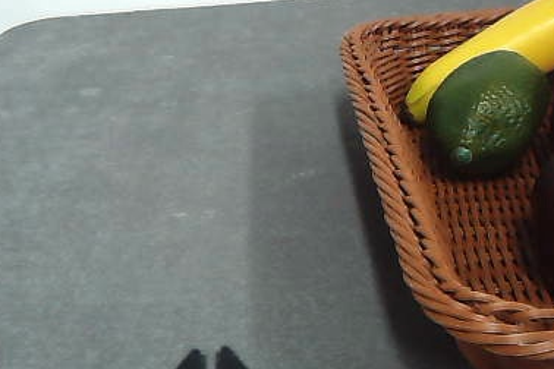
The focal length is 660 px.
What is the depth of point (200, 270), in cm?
33.3
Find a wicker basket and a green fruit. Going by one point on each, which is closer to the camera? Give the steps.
Wicker basket: at (541, 350), depth ≈ 19.7 cm
Green fruit: at (488, 106), depth ≈ 33.1 cm
Depths: 19.7 < 33.1
Answer: wicker basket
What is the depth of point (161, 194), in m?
0.397
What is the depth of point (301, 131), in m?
0.448
